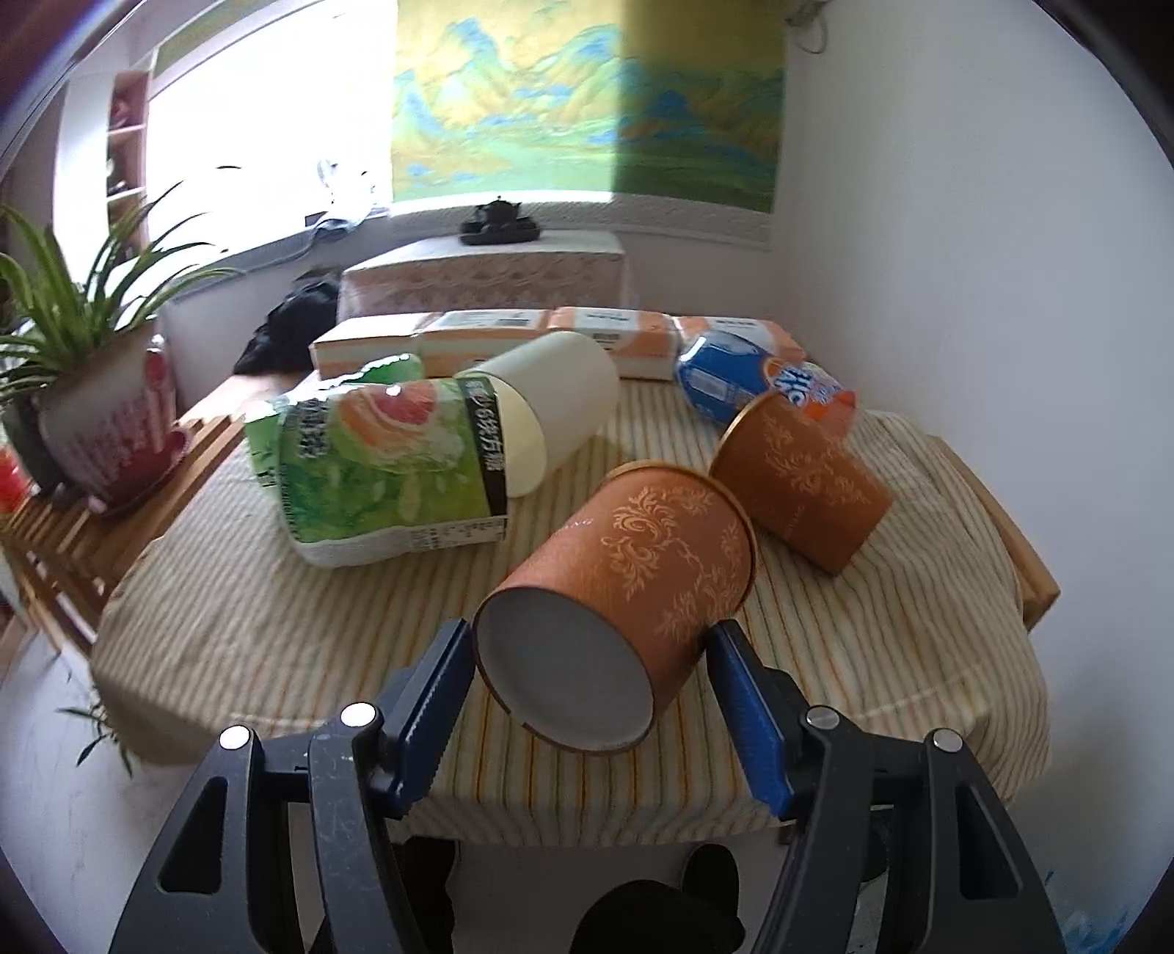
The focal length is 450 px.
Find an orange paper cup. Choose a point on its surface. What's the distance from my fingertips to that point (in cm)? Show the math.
Where the fingertips would meet: pixel (593, 632), depth ≈ 12.9 cm
Orange paper cup: pixel (588, 641), depth ≈ 10.3 cm
Forward = object depth - fingertip depth = 10.3 - 12.9 = -2.6 cm
Right of the fingertips ≈ -0.1 cm
Down from the fingertips ≈ -0.5 cm
Straight-line distance = sqrt(forward^2 + right^2 + down^2) = sqrt((-2.6)^2 + (-0.1)^2 + (-0.5)^2) = 2.6 cm
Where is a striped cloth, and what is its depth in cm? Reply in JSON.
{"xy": [218, 630], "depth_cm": 16.3}
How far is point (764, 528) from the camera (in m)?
0.235
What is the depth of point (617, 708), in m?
0.105
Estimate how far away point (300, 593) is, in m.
0.188
